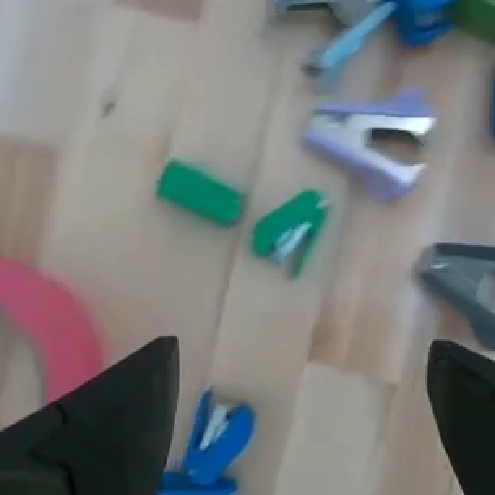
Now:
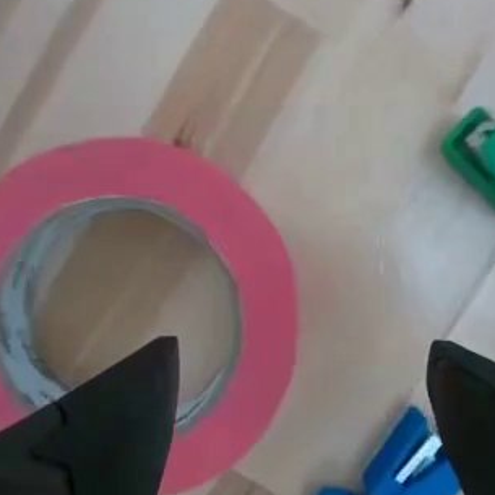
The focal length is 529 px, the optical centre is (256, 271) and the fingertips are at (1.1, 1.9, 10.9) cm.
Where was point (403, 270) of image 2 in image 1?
[170, 293]
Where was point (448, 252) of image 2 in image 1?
[198, 267]
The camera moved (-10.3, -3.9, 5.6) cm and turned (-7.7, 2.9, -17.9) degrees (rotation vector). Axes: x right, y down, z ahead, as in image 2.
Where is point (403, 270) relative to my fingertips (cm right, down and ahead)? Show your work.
Same point in image 1: (170, 293)
Lens distortion: small
Without the rotation = (170, 293) rotated by (7.7, -2.9, 17.9) degrees = (150, 191)
Parallax in x = 150 - 403 = -253 px
Pixels from centre = 150 - 256 = -106 px
Depth = (focal length * move right - pixels from centre * move ahead) / parallax = (529 * (-10.3) - (-106) * 5.6) / (-253) = (-5448.7 - (-593.6)) / (-253) = -4855.1 / (-253) = 19.2 cm
Right of the camera = (x - centre x) * depth / focal length = (403 - 256) * 19.2 / 529 = 5.3 cm
Down from the camera = (y - centre y) * depth / focal length = (270 - 271) * 19.2 / 529 = 0.0 cm
Offset = (right, down, depth) - fingertips = (5.3, 0.0, 19.2) - (1.1, 1.9, 10.9) = (4.2, -1.9, 8.3) cm
Would the fingertips close on that exact spot? no
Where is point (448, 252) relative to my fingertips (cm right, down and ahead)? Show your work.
Same point in image 1: (198, 267)
Lens distortion: small
Without the rotation = (198, 267) rotated by (7.7, -2.9, 17.9) degrees = (186, 174)
Parallax in x = 186 - 448 = -262 px
Pixels from centre = 186 - 256 = -70 px
Depth = (focal length * move right - pixels from centre * move ahead) / parallax = (529 * (-10.3) - (-70) * 5.6) / (-262) = (-5448.7 - (-392)) / (-262) = -5056.7 / (-262) = 19.3 cm
Right of the camera = (x - centre x) * depth / focal length = (448 - 256) * 19.3 / 529 = 7.0 cm
Down from the camera = (y - centre y) * depth / focal length = (252 - 271) * 19.3 / 529 = -0.7 cm
Offset = (right, down, depth) - fingertips = (7.0, -0.7, 19.3) - (1.1, 1.9, 10.9) = (5.9, -2.6, 8.4) cm
Would the fingertips close on that exact spot? no
